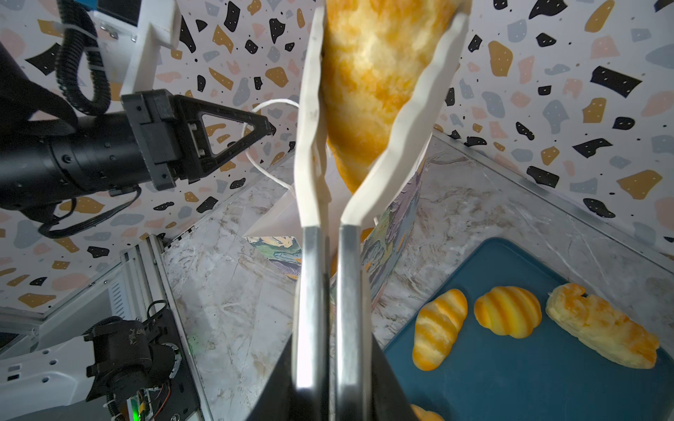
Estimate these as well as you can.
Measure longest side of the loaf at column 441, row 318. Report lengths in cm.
12.8
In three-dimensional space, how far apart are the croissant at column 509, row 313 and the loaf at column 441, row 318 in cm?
9.4
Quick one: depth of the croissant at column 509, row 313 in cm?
34.7
